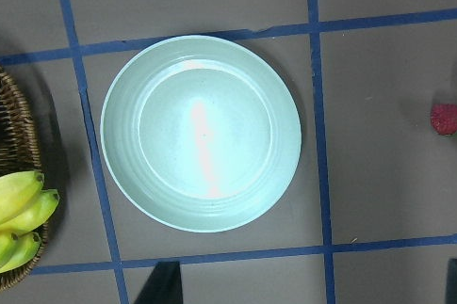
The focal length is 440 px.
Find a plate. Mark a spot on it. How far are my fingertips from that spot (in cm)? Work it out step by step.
Where the fingertips would meet: pixel (313, 269), depth: about 15.9 cm
Plate: pixel (202, 131), depth: about 44.8 cm
Forward = object depth - fingertip depth = 44.8 - 15.9 = 28.9 cm
Right of the fingertips: about -9.3 cm
Down from the fingertips: about -7.0 cm
Straight-line distance = sqrt(forward^2 + right^2 + down^2) = sqrt(28.9^2 + (-9.3)^2 + (-7.0)^2) = 31.2 cm
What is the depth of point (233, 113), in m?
0.443
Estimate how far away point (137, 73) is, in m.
0.422
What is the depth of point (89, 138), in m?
0.460
